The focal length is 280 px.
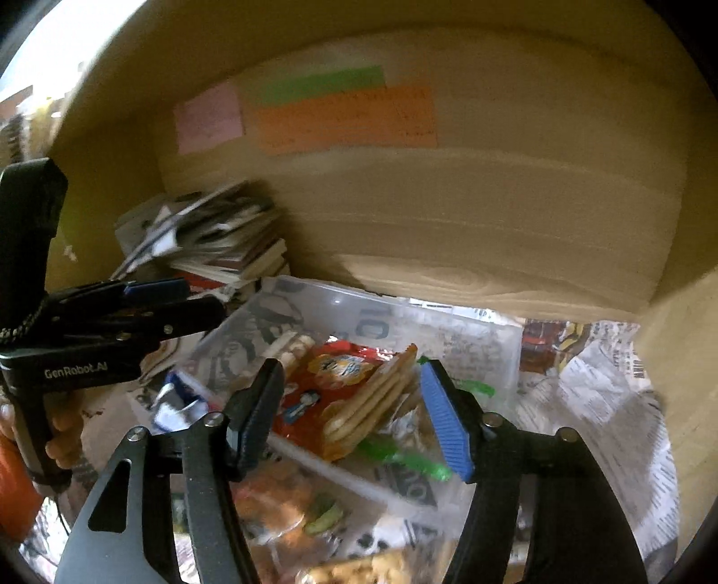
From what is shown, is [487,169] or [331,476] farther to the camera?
[487,169]

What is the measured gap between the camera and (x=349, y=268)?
367 mm

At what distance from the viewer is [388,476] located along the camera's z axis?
0.184 meters

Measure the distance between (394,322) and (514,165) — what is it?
0.761 ft

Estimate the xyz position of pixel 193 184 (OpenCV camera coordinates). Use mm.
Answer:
(-261, -186, 377)

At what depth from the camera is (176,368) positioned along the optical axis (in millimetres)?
204

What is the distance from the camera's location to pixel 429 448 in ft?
0.535

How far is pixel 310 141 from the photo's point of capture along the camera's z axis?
0.914 ft

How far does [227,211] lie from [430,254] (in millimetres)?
254

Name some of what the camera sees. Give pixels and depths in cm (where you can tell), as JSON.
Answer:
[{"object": "orange-edged cracker pack", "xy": [373, 404], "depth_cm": 18.2}, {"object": "red snack bag", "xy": [323, 387], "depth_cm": 23.3}, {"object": "clear plastic bin", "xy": [449, 320]}]

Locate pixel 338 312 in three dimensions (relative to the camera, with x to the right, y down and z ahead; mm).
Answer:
(-16, 20, 360)

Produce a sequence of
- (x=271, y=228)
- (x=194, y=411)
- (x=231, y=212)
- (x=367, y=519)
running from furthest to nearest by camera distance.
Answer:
(x=271, y=228)
(x=231, y=212)
(x=194, y=411)
(x=367, y=519)

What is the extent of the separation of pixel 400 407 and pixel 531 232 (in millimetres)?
223

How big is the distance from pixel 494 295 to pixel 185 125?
1.659 ft

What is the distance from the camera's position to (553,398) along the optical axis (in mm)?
212

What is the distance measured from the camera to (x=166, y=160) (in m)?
0.363

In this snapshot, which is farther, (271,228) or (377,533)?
(271,228)

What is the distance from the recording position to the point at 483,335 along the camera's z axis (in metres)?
0.305
